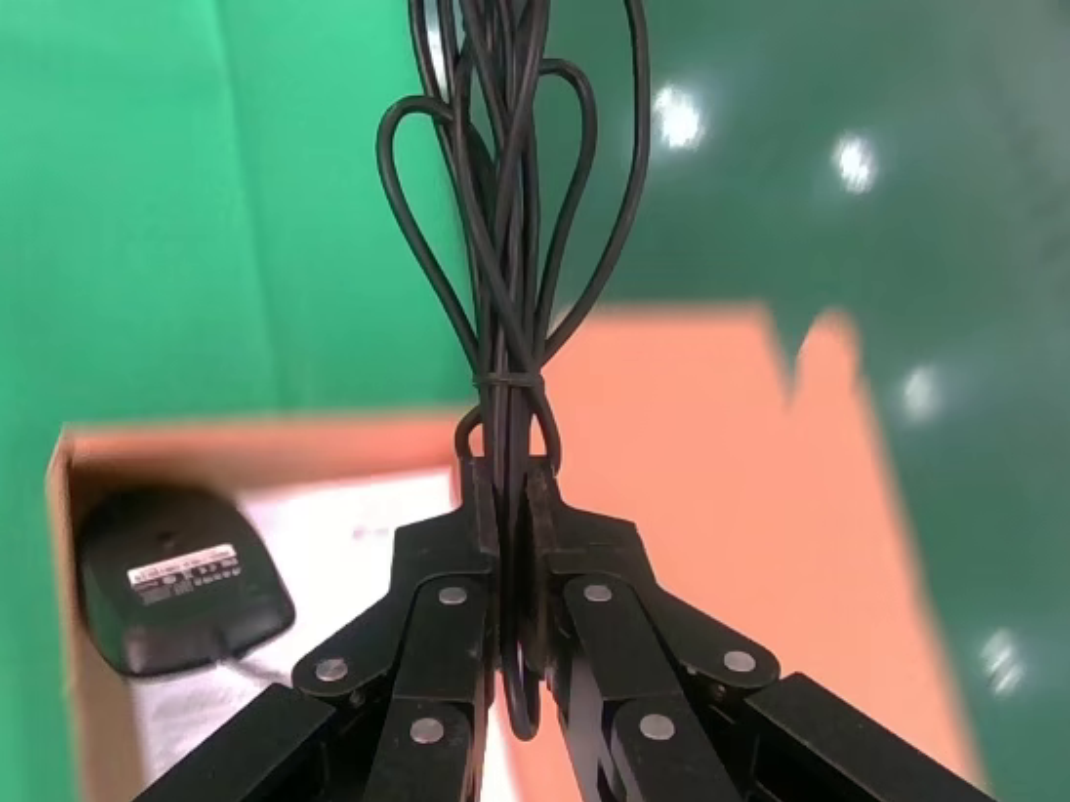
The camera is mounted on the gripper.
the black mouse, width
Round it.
6 cm
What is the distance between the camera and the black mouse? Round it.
27 cm
